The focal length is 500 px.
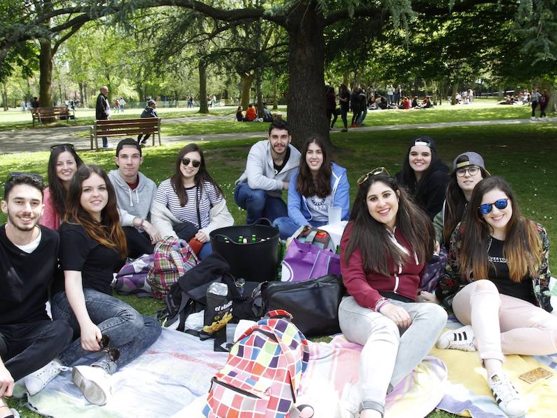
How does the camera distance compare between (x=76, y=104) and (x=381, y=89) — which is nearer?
(x=381, y=89)

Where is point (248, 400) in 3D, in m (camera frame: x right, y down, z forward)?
(-0.14, 0.93, 2.42)

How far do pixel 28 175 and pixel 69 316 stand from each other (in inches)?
38.6

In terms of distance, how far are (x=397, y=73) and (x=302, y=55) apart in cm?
466

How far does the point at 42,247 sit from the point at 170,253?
140cm

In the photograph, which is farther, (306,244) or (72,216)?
(306,244)

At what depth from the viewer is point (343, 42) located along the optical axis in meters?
11.3

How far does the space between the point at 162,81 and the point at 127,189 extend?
8551 mm

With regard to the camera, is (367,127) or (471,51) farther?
(367,127)

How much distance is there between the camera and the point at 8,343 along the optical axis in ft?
9.68

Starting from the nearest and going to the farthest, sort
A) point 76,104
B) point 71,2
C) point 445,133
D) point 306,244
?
point 306,244 < point 71,2 < point 445,133 < point 76,104

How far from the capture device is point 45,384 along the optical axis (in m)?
3.06

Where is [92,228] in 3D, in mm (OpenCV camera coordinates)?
(-1329, 142, 3540)

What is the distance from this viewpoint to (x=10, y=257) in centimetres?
297

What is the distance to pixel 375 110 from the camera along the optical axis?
123 feet

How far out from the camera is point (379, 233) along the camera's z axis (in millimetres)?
3451

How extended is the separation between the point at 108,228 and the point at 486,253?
274cm

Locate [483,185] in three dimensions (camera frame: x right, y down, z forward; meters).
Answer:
(1.45, -0.16, 3.55)

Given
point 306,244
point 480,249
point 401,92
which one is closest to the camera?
point 480,249

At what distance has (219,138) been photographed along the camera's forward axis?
16690 mm

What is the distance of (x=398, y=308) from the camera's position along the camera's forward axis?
10.2 ft

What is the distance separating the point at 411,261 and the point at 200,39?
9.57 metres

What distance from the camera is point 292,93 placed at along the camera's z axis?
1083 centimetres
